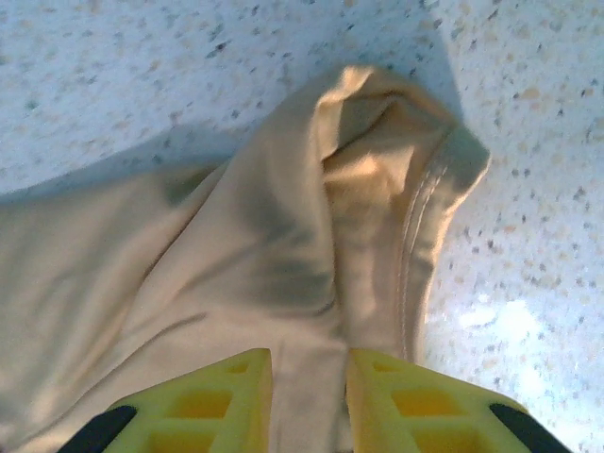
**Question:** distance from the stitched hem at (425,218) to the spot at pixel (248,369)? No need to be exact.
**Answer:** The distance is about 7 centimetres.

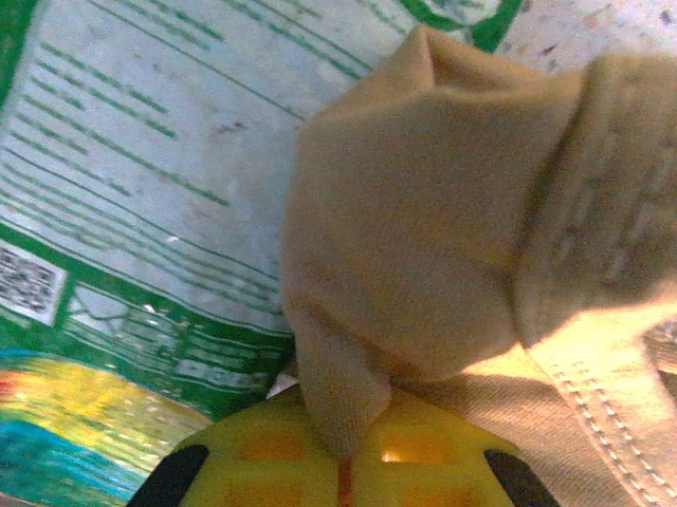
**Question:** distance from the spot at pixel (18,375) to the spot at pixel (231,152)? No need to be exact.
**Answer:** The distance is about 6 centimetres.

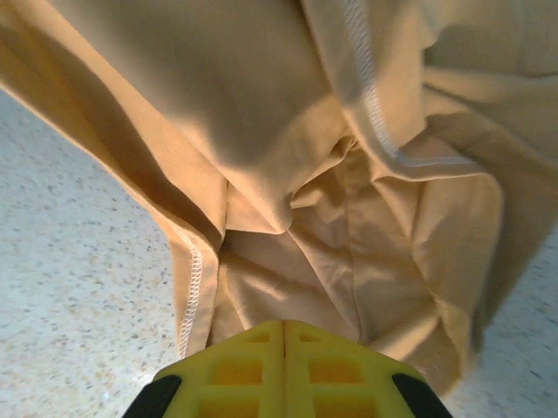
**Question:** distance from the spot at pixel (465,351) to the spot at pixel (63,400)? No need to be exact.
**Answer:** The distance is about 23 centimetres.

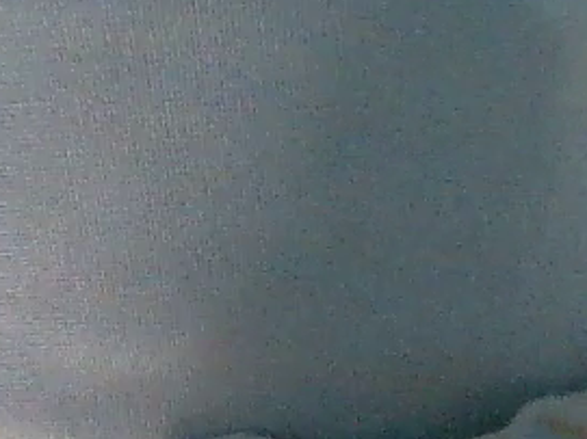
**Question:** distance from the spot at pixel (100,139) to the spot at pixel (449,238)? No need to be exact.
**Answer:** The distance is about 4 centimetres.

